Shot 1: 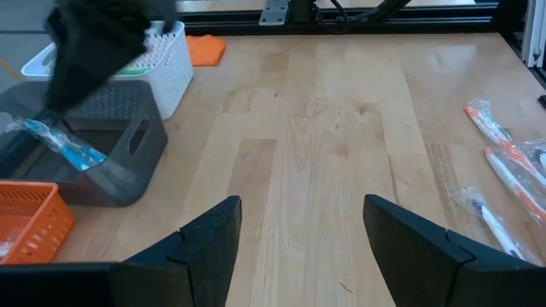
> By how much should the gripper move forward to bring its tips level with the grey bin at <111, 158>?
About 15.3cm.
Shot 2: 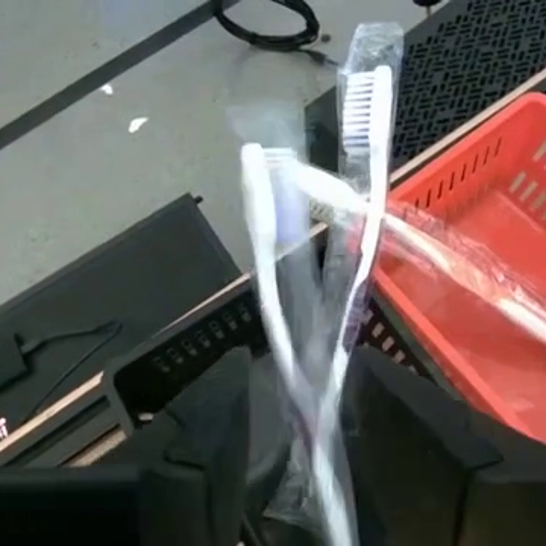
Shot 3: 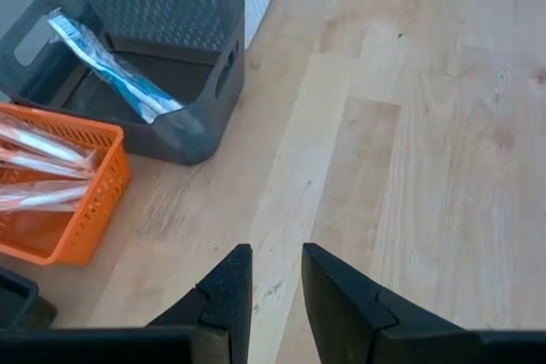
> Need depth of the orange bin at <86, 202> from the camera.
Looks like 24.2cm.
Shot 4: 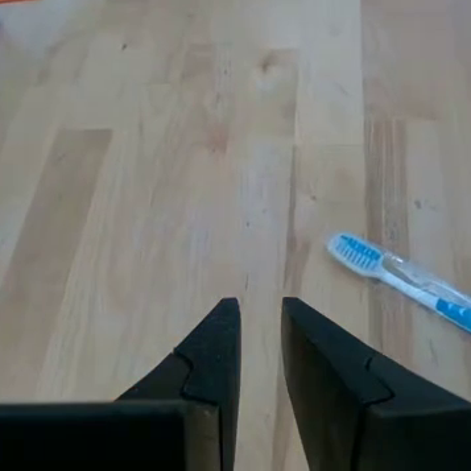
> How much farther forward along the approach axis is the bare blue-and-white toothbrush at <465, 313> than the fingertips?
I'd say 10.2cm.
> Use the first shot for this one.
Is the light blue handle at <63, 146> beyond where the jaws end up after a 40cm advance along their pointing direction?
no
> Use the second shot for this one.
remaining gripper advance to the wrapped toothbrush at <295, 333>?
6.7cm from the fingertips.
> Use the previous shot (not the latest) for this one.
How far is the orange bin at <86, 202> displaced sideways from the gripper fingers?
12.0cm left, more or less.
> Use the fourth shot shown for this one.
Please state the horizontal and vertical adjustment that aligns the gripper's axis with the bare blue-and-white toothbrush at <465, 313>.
Translate 12.1cm right and 5.9cm down.
